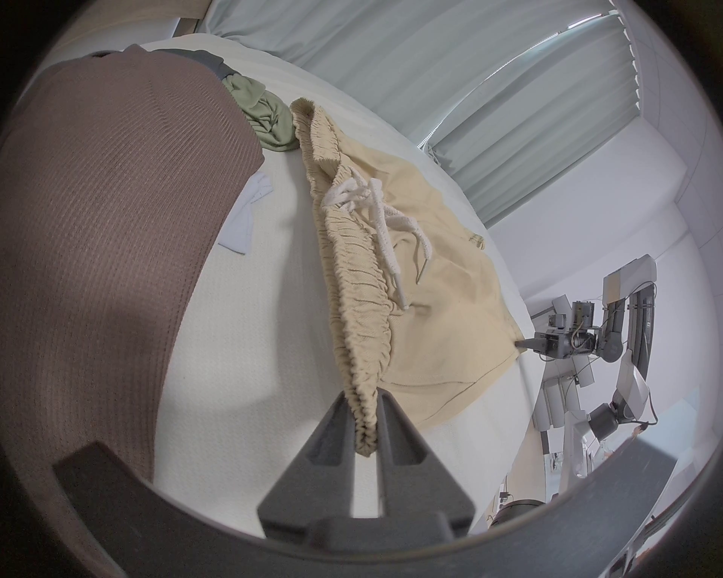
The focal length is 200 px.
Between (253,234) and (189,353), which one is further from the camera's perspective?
(253,234)

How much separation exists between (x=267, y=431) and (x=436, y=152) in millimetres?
1628

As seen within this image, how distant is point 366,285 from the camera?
0.347 ft

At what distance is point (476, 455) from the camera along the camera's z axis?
14.7cm

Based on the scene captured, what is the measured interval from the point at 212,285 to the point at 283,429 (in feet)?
0.27

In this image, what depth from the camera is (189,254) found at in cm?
7.1

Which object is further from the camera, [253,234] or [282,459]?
[253,234]

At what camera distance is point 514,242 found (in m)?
1.72

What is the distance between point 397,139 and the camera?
2.277 feet

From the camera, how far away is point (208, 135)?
8.3cm

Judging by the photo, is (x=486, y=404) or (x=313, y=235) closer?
(x=313, y=235)

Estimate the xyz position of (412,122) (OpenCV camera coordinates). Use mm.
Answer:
(319, -1034, 955)

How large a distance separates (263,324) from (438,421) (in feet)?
0.49

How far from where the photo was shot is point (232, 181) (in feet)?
0.32

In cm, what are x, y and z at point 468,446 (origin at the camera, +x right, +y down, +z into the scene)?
(10.7, 15.7, 14.7)

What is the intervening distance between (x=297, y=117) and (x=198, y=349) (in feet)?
0.77

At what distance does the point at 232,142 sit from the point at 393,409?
0.615ft

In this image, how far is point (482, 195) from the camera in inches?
59.86

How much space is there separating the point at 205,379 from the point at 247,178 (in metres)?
0.13

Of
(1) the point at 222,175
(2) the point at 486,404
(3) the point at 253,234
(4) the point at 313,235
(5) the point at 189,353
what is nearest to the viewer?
(5) the point at 189,353

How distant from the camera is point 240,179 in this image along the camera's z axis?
4.06 inches

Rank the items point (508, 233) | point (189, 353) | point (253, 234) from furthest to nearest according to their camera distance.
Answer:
point (508, 233) > point (253, 234) > point (189, 353)

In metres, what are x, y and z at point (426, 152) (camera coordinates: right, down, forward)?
(0.458, -0.955, 1.157)
